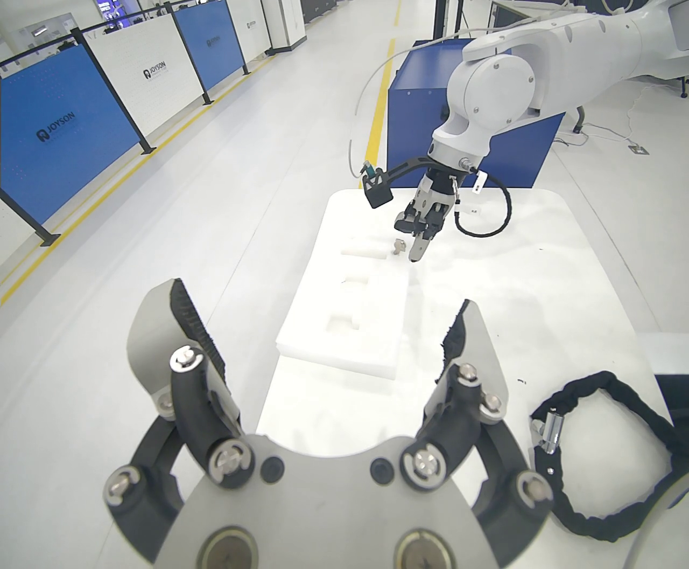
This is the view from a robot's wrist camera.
Query: Depth reading at the blue cabinet near (413,107), in centimetres? Round it. Answer in JSON.
Result: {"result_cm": 63}
Query: Looking at this photo, what's the depth of the point at (348,194), in centimetres? Round it. Answer in JSON.
Result: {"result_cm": 74}
Query: Who's farther from the camera here, the point at (521,220) or the point at (223,37)? Answer in JSON.
Result: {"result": "point at (223,37)"}
Query: Can you see whether the point at (260,119) or the point at (503,209) is farther from the camera? Answer in JSON.
Result: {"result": "point at (260,119)"}
Query: Identify whichever of the point at (478,480) and the point at (112,34) lies farther from the camera. Answer in JSON.
Result: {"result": "point at (112,34)"}
